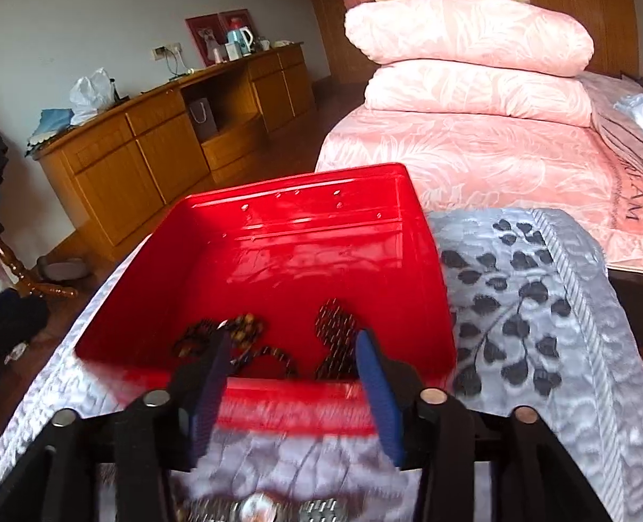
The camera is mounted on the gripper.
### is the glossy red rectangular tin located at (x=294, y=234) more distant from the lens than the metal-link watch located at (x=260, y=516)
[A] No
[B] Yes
[B]

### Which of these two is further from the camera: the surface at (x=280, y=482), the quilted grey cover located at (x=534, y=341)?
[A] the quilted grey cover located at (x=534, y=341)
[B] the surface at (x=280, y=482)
[A]

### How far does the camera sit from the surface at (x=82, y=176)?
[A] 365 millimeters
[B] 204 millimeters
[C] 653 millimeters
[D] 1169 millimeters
[D]

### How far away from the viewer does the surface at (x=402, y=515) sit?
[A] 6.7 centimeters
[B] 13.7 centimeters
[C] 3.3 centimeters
[B]

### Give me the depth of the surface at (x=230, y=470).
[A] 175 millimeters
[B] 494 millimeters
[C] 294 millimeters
[A]

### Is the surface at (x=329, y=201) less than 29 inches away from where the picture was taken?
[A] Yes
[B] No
[A]

